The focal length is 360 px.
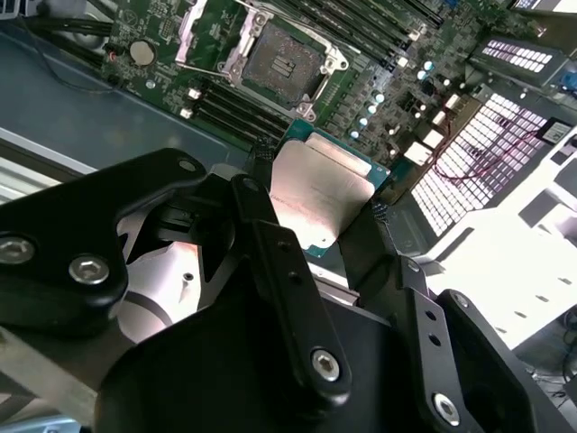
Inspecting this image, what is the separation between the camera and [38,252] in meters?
0.062

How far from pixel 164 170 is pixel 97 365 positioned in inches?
2.06

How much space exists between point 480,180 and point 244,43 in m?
0.220

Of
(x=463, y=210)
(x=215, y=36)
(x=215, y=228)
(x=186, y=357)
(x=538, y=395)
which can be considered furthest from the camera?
(x=215, y=36)

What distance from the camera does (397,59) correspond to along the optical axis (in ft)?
0.998

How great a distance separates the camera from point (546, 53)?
0.775 ft

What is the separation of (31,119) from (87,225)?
257 mm

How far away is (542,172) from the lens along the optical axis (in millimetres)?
216

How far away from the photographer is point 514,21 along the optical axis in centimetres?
25.6

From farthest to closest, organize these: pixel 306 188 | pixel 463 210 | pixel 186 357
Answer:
1. pixel 463 210
2. pixel 306 188
3. pixel 186 357

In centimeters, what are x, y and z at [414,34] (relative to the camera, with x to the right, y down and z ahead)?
(10.5, -14.8, 29.2)

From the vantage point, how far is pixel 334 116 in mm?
341

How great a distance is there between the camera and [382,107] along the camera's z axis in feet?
1.121

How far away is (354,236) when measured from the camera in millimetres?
149

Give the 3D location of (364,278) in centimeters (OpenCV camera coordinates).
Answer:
(2.9, 2.3, 13.2)

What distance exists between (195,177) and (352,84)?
26.7cm

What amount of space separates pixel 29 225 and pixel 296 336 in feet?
0.174

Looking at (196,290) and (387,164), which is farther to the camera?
(196,290)

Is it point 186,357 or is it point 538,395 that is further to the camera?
point 538,395

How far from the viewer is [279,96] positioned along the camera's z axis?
33.4 centimetres

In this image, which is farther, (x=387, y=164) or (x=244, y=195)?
(x=387, y=164)

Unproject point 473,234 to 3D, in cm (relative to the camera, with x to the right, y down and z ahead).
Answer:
(13.6, 1.4, 26.0)

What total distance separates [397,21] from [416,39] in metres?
0.024
